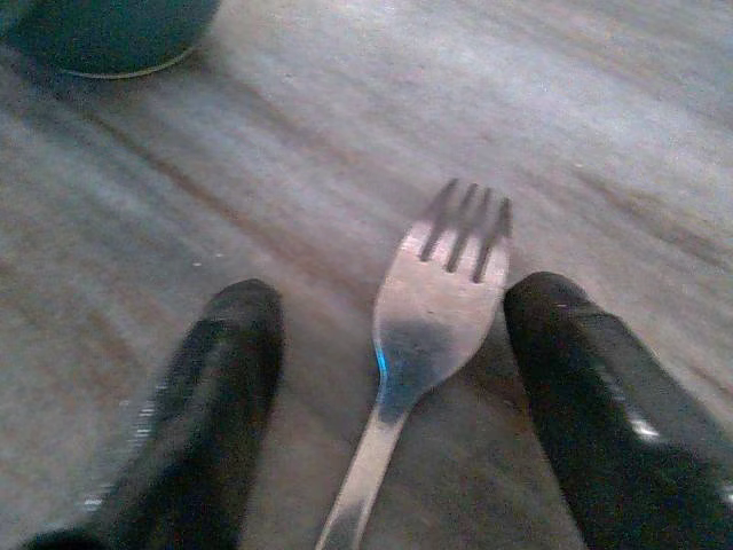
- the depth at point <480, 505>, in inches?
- 3 in
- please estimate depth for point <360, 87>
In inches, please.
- 6 in
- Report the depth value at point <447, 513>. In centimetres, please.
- 8 cm
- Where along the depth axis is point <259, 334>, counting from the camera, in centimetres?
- 8 cm
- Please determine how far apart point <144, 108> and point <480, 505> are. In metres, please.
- 0.13 m
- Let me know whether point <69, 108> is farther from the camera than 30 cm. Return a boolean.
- False
